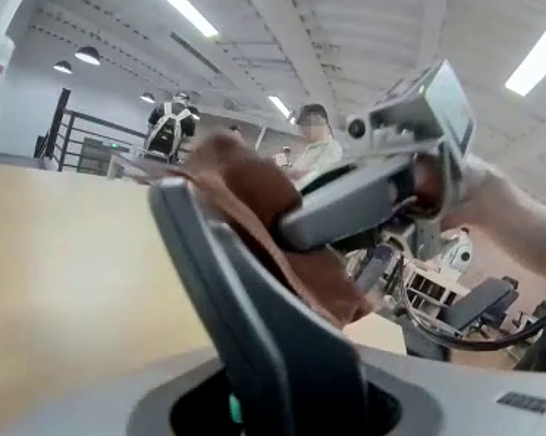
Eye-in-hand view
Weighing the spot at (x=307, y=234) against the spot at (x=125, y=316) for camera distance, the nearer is the spot at (x=307, y=234).
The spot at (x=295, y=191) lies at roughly 14cm from the camera.
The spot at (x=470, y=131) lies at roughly 14cm from the camera.
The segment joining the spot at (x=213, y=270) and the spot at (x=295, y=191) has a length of 9cm.
